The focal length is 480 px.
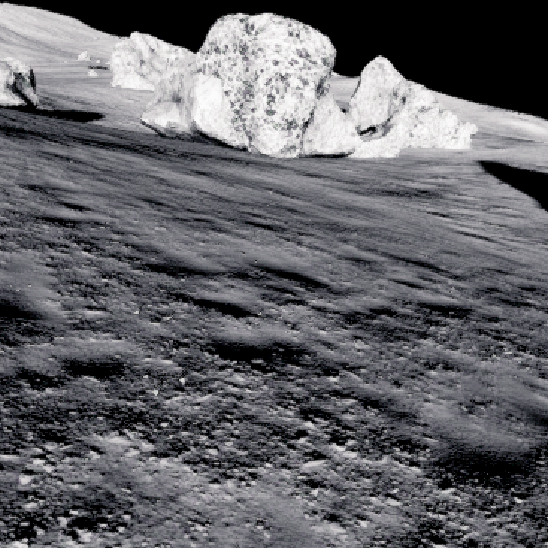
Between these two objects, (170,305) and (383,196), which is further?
(383,196)

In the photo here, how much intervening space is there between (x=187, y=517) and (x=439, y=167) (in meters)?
34.7

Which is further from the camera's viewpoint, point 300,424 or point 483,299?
point 483,299

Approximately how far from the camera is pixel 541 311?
8.86m

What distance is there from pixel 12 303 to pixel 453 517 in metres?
3.92

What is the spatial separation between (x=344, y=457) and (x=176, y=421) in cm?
119

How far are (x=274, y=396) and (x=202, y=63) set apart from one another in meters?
28.7

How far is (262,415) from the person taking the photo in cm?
350

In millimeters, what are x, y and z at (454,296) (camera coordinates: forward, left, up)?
(8326, -3103, -408)

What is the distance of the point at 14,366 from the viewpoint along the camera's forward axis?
3330 mm

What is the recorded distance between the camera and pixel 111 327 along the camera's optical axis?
425 cm

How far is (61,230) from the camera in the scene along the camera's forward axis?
21.5 ft

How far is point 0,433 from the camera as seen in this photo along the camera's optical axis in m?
2.68

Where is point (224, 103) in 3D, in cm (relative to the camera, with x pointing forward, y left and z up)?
(2809, 287, 967)

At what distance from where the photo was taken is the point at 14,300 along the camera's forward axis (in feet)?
14.1

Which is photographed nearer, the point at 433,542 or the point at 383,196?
the point at 433,542

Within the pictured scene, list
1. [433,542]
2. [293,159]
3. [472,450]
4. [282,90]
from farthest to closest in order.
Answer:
[293,159] > [282,90] > [472,450] > [433,542]

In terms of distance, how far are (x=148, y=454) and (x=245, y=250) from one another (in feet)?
17.3

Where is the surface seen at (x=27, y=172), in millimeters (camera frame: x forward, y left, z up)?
(9508, 4901, 1993)

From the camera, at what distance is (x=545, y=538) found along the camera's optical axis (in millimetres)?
2985

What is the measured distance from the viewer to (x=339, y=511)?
275cm

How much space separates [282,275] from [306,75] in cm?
2281

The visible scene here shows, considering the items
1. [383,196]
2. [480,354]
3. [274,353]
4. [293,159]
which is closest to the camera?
[274,353]
